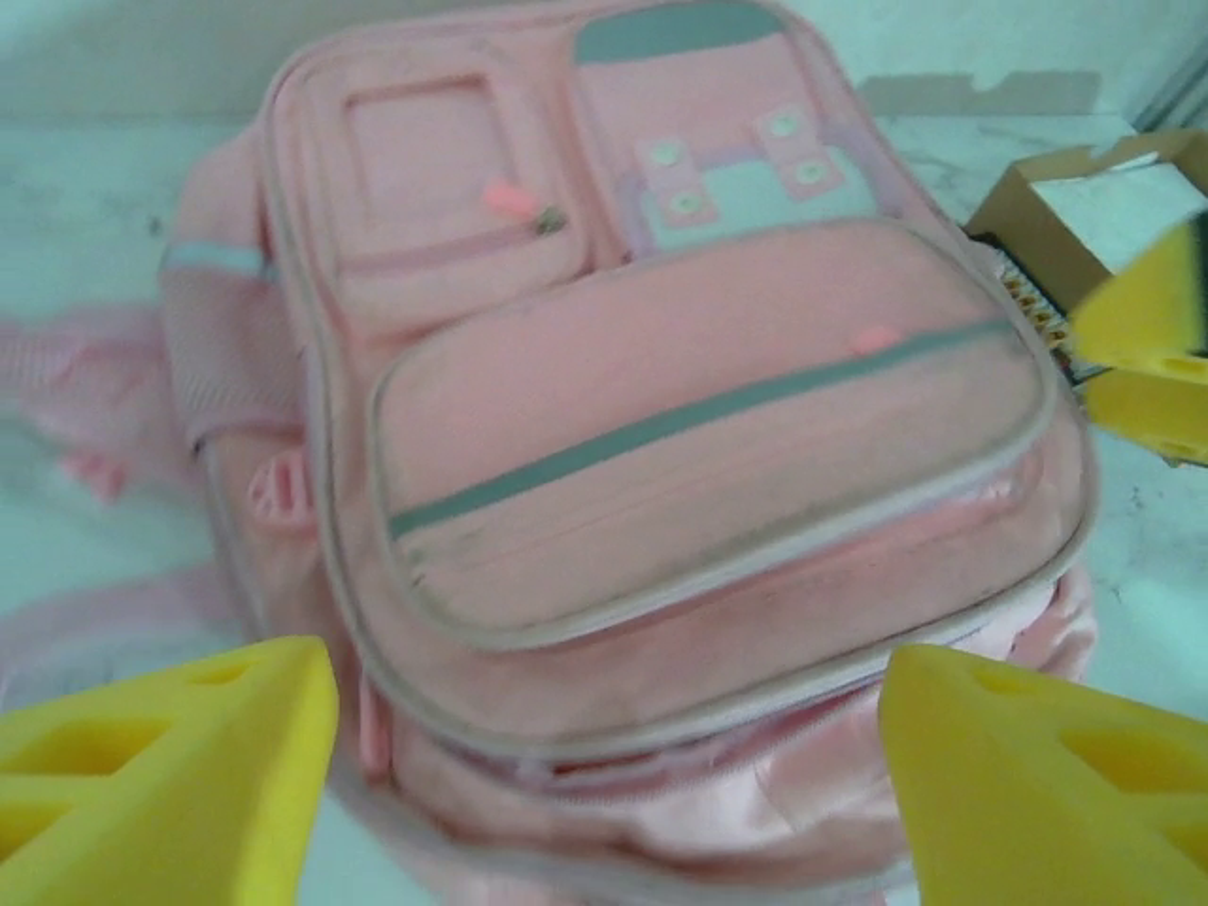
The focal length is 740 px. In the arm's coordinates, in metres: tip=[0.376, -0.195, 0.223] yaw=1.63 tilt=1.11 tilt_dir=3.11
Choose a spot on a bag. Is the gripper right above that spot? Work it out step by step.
Bag: pixel (661, 418)
Where the gripper would land: (511, 821)
Offset right in the image ≈ 0.036 m
Offset up in the image ≈ 0.118 m
Image right, in the arm's axes = (cos(yaw), sin(yaw)) = (cos(1.63), sin(1.63)) = (-0.059, 0.998)
Image up, in the arm's axes = (-sin(yaw), cos(yaw)) = (-0.998, -0.059)
Move = offset right × image right + offset up × image up = 0.036 × (-0.059, 0.998) + 0.118 × (-0.998, -0.059) = (-0.120, 0.029) m
Goal = tip + move = (0.376, -0.195) + (-0.120, 0.029) = (0.256, -0.166) m
Distance to move = √((-0.120)² + 0.029²) = 0.123 m
Lined up (within 0.02 m)? 0.123 ≥ 0.02, so no
